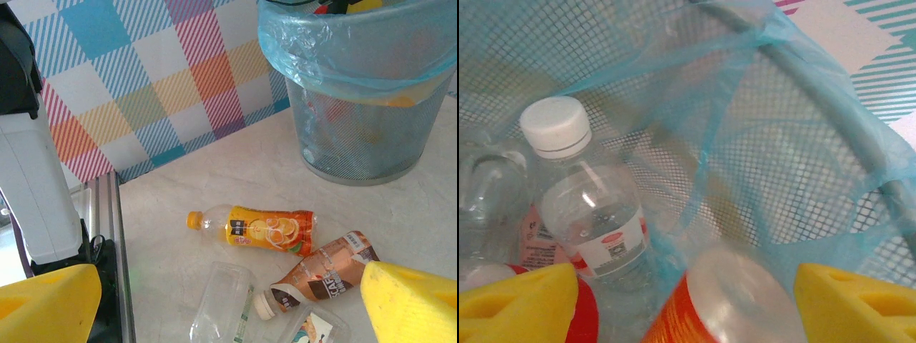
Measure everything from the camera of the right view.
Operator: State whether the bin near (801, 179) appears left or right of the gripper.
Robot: right
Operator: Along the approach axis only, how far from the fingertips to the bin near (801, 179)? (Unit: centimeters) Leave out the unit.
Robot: 4.1
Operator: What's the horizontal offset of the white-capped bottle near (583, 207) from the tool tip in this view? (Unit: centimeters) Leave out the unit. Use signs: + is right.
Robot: -5.6
